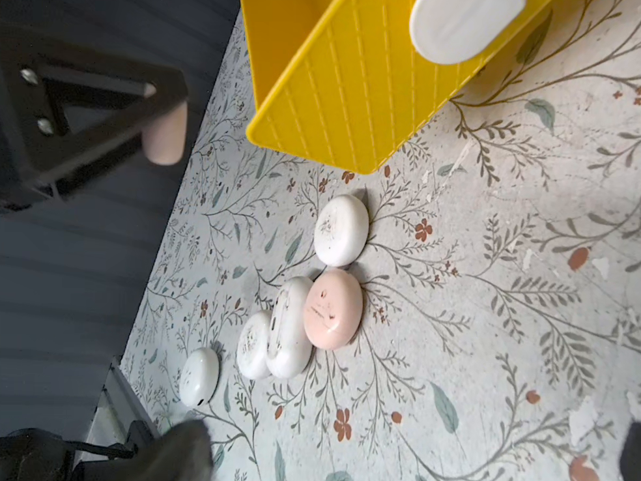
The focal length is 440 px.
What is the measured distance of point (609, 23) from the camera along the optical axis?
18.8cm

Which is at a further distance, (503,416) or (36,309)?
(36,309)

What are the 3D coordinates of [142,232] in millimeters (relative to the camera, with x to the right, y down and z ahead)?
(-264, -17, 767)

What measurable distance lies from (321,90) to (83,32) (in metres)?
0.67

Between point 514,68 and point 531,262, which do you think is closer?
point 531,262

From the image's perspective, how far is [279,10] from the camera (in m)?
0.26

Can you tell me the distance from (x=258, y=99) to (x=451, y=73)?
0.09 metres

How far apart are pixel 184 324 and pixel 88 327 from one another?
254 mm

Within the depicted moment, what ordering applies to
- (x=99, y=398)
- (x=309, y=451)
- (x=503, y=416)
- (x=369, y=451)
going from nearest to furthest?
(x=503, y=416) < (x=369, y=451) < (x=309, y=451) < (x=99, y=398)

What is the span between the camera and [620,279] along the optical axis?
16.3 centimetres

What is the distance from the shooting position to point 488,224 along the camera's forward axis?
0.23m

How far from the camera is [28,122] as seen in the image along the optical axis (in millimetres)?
211

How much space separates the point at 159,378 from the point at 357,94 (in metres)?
0.50

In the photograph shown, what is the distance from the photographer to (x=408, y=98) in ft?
0.59

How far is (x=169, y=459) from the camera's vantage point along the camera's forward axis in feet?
0.31

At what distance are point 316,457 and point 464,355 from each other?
13.5 centimetres

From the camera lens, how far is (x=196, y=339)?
530 millimetres

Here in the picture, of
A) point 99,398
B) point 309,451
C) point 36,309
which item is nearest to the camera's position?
point 309,451

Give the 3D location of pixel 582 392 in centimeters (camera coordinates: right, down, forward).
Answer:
(10.8, 5.9, 16.9)

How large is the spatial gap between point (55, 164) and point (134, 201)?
0.56 metres

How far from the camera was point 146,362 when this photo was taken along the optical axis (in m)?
0.64

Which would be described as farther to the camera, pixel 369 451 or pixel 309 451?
pixel 309 451

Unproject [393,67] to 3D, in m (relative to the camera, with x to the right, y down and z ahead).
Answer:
(0.029, -0.063, 0.165)
